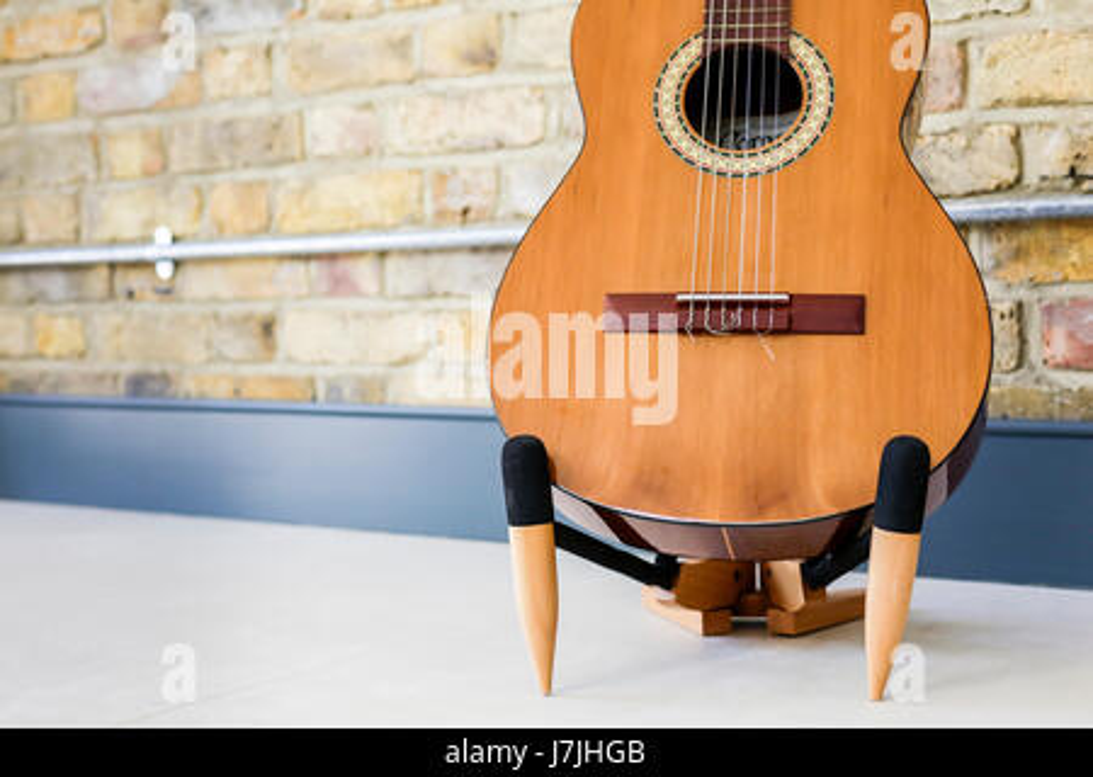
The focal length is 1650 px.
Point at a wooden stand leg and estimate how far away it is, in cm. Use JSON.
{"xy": [895, 554], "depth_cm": 107.0}
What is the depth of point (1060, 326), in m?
1.48
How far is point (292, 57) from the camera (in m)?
1.82
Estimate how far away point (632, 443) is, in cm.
112.6
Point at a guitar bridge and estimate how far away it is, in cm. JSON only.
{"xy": [737, 314], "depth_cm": 114.2}
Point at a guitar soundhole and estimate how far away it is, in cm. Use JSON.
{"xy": [744, 98], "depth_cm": 125.3}
